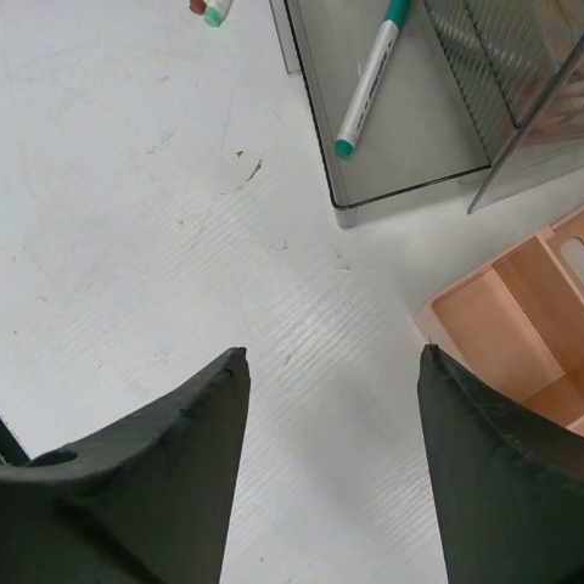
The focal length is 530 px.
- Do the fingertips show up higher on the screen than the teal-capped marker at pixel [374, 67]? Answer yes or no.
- No.
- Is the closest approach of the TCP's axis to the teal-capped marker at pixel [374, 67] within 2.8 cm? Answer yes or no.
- no
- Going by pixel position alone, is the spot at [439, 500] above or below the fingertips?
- Below.
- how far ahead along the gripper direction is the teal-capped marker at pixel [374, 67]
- Roughly 245 mm.
